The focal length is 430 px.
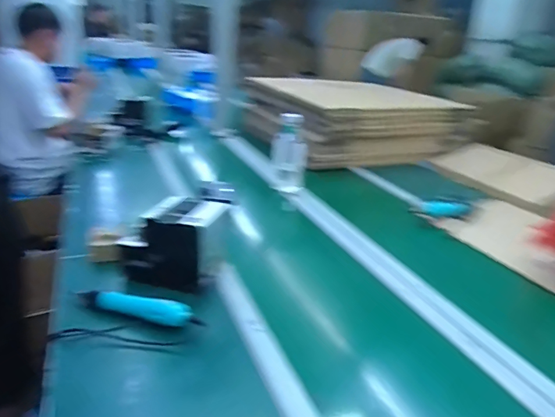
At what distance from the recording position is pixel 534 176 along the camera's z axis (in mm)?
1500

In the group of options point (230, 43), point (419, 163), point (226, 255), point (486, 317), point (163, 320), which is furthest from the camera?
point (230, 43)

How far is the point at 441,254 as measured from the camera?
1166 mm

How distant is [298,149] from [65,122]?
3.492ft

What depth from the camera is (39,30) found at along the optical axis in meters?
1.81

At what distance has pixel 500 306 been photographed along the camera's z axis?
1025 mm

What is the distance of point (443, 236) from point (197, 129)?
145.3 cm

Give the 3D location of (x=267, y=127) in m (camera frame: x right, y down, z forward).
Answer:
(-0.048, -0.377, 2.021)

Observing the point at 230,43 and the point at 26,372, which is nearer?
the point at 26,372

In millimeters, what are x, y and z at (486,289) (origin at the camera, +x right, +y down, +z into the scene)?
(512, 199, 1057)

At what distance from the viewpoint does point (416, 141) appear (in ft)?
5.57

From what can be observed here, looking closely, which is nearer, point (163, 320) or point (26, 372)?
point (163, 320)

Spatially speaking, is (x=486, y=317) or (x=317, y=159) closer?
(x=486, y=317)

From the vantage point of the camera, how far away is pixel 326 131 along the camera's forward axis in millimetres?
1510

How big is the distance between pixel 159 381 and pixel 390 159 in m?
1.31

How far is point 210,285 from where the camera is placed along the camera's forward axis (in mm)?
833

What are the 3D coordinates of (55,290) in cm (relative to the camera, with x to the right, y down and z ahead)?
(-42.3, 15.7, 82.2)

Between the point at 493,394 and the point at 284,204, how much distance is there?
794 mm

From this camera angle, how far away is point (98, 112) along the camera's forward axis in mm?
2073

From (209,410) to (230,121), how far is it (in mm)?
1760

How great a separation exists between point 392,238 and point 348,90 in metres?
1.01

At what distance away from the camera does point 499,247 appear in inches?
45.41

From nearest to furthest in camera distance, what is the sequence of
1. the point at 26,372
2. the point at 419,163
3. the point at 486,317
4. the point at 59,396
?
1. the point at 59,396
2. the point at 486,317
3. the point at 26,372
4. the point at 419,163
